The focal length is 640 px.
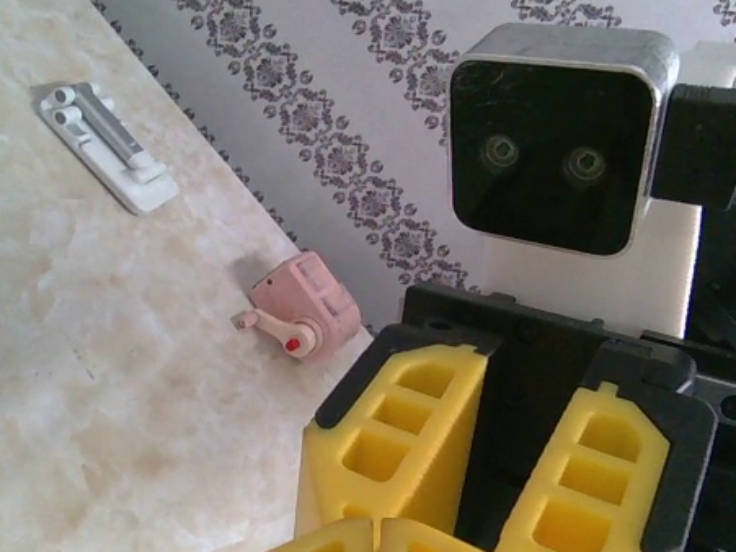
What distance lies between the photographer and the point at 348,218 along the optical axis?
2.408ft

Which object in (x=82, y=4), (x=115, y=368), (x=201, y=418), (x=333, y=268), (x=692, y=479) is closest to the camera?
(x=692, y=479)

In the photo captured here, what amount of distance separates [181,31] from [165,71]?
0.153 feet

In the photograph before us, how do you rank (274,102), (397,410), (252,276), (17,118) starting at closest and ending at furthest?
1. (397,410)
2. (17,118)
3. (252,276)
4. (274,102)

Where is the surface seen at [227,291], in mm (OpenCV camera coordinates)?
(-118, 14, 542)

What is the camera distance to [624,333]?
6.40 inches

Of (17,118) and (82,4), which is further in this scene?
(82,4)

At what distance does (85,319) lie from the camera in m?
0.406

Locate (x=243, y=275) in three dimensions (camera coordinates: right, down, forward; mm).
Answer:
(-110, 0, 573)

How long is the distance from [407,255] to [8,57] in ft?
1.383

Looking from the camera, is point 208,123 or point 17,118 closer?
point 17,118

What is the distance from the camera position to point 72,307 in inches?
15.90

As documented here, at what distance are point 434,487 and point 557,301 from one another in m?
0.066

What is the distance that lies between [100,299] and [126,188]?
0.107 m

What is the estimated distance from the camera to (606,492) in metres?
0.111

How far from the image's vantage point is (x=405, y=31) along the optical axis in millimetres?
657

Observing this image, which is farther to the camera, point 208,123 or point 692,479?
point 208,123

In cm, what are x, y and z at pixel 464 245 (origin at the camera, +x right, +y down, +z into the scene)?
(10.7, -3.3, 71.6)

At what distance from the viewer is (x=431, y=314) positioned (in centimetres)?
16.5

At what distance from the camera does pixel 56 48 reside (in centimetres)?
55.1

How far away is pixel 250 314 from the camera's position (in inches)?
20.86

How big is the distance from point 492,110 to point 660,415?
0.071m

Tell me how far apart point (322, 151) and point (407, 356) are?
1.960ft
